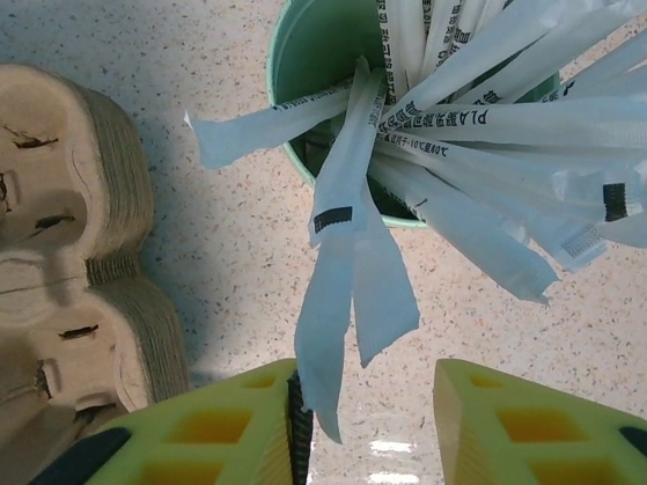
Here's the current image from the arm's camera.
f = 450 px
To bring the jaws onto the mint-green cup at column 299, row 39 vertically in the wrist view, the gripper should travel 5.4 cm up.
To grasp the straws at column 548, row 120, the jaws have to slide right.
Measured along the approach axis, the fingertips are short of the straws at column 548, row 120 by 5.8 cm.
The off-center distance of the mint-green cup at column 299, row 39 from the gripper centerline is 2.7 cm left.
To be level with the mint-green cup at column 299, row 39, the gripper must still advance 12.1 cm.
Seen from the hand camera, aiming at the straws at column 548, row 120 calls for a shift up.
